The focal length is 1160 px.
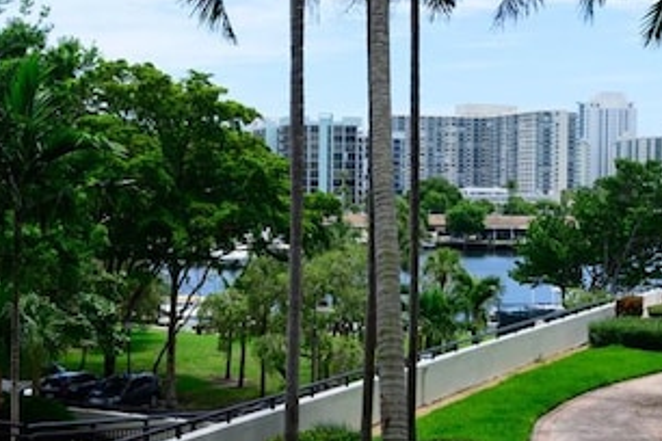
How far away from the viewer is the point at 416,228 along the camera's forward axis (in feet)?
58.2

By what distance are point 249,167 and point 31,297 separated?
9.34 meters

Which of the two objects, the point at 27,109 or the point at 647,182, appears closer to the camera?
the point at 27,109

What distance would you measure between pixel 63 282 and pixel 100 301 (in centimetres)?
185

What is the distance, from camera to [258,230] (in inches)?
1239

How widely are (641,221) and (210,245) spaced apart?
3720 cm

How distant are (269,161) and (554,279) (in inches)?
1491

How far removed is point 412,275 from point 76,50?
1221cm

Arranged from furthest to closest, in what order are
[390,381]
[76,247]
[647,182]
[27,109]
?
[647,182]
[76,247]
[27,109]
[390,381]

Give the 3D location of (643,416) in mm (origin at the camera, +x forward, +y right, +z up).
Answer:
(22962, 5905, -3736)

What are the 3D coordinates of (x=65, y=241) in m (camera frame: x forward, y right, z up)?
(23.06, -5.34, -0.41)

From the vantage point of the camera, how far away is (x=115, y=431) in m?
19.2

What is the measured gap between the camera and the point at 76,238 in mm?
23528

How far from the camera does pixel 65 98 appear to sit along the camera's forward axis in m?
18.9

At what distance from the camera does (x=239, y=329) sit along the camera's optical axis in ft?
106

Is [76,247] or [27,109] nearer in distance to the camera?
[27,109]

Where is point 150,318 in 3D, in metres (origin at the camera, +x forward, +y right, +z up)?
(43.36, -6.80, -3.72)

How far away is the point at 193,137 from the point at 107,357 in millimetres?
7130

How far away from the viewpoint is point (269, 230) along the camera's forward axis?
32086 millimetres

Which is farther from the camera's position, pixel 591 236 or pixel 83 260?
pixel 591 236

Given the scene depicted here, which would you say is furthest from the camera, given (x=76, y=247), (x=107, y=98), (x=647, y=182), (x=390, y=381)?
(x=647, y=182)

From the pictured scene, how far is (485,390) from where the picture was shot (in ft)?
83.0

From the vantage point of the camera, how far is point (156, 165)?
95.1ft
